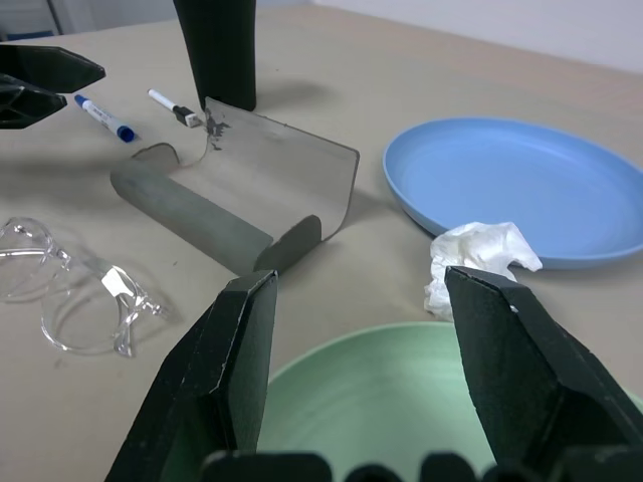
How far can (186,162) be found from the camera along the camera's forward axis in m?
0.34

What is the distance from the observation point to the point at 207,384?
61 mm

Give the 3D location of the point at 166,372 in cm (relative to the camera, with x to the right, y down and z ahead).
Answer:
(-2.5, 2.2, 6.5)

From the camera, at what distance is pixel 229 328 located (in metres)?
0.07

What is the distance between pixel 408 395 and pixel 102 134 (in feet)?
1.19

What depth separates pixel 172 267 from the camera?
237mm

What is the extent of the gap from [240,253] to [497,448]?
0.15 metres

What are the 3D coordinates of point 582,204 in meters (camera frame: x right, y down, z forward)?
(0.192, -0.027, 0.283)

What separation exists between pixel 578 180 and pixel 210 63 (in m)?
0.34

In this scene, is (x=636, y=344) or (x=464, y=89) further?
(x=464, y=89)

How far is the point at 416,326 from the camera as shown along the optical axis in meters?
0.17

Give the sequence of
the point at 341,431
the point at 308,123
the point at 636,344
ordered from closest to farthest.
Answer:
1. the point at 341,431
2. the point at 636,344
3. the point at 308,123

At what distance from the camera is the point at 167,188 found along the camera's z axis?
25.3 cm

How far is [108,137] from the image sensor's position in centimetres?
37.2

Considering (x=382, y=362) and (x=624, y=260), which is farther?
(x=624, y=260)

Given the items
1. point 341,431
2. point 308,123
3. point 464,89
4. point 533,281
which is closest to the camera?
point 341,431

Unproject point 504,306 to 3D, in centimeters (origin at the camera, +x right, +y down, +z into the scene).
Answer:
(3.6, 1.2, 7.5)

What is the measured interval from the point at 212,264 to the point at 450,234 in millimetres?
137

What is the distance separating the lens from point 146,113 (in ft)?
1.36

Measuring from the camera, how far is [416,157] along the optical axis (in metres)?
0.32

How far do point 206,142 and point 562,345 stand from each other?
0.35m

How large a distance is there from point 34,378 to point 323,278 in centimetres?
14.9

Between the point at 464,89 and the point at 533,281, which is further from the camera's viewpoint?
the point at 464,89
